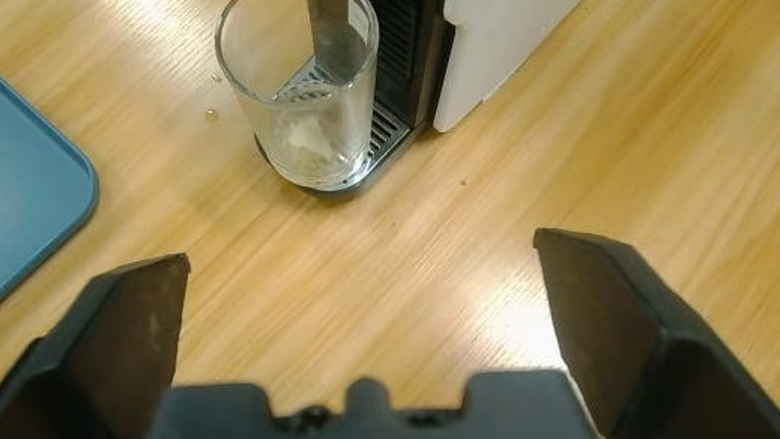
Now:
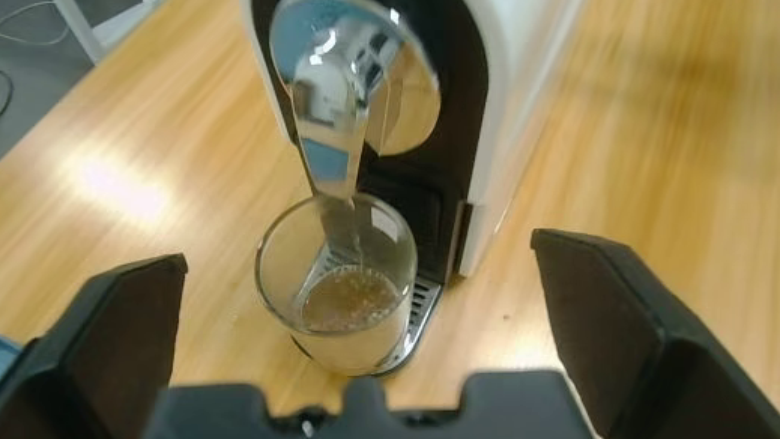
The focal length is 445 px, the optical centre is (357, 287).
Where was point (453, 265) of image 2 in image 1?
[427, 111]
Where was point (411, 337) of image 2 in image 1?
[363, 167]
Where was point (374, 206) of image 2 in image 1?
out of view
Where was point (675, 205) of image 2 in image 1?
[667, 123]
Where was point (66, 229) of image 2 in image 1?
out of view
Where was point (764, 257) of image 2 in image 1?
[727, 195]
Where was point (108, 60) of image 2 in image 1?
out of view
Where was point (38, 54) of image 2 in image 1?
out of view
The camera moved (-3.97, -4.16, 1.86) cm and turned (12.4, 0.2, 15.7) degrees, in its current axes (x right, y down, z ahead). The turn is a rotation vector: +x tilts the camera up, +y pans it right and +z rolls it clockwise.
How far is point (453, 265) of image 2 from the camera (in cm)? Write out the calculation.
Match in image 1: (427, 111)
Lens distortion: small
Corrected for the turn = (427, 111) rotated by (-12.4, -0.2, -15.7) degrees = (387, 203)
Parallax in x = 387 - 453 = -66 px
Pixels from centre = 387 - 357 = 30 px
Depth = (focal length * move right - pixels from centre * move ahead) / parallax = (445 * (-3.97) - 30 * 1.86) / (-66) = (-1766.65 - 55.8) / (-66) = -1822.45 / (-66) = 27.6 cm
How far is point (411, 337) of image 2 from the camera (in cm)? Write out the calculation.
Match in image 1: (363, 167)
Lens distortion: small
Corrected for the turn = (363, 167) rotated by (-12.4, -0.2, -15.7) degrees = (343, 268)
Parallax in y = 268 - 337 = -69 px
Pixels from centre = 268 - 287 = -19 px
Depth = (focal length * move down - pixels from centre * move ahead) / parallax = (445 * (-4.16) - (-19) * 1.86) / (-69) = (-1851.2 - (-35.34)) / (-69) = -1815.86 / (-69) = 26.3 cm
